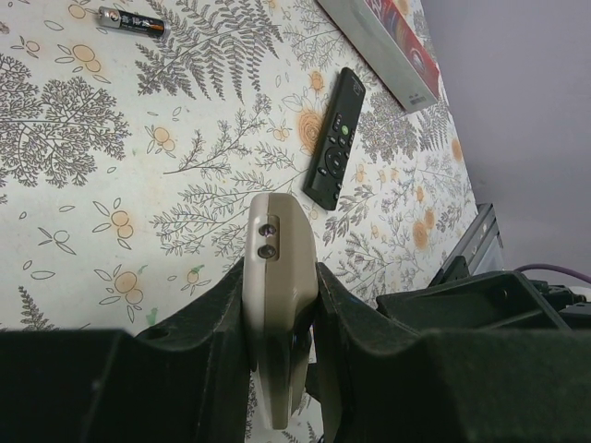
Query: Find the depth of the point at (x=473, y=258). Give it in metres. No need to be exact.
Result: 0.60 metres
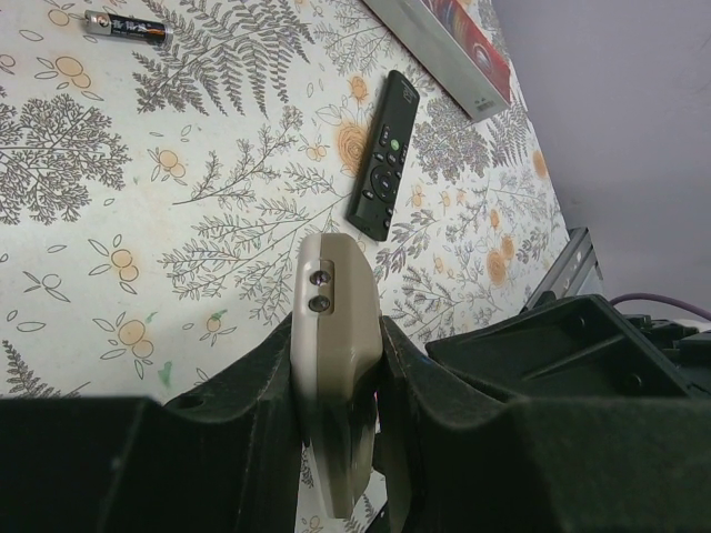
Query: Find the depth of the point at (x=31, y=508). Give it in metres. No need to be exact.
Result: 0.03 metres
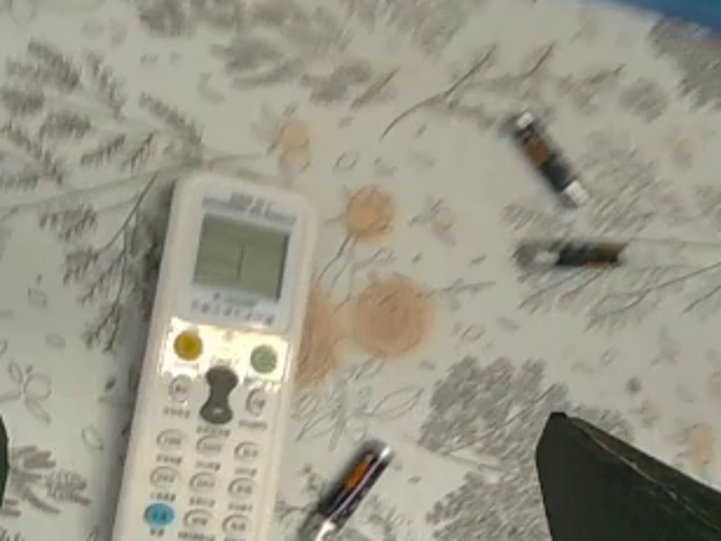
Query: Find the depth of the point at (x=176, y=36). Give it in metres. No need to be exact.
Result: 0.32 metres
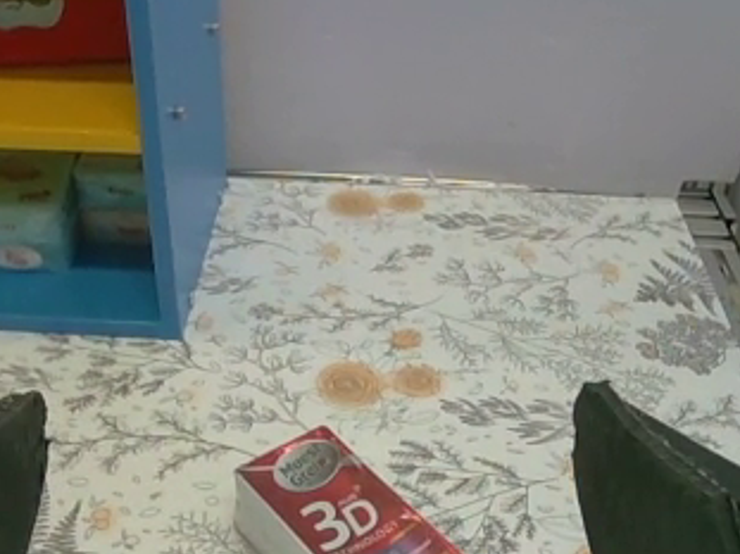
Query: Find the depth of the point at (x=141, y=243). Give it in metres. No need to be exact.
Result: 0.63 metres
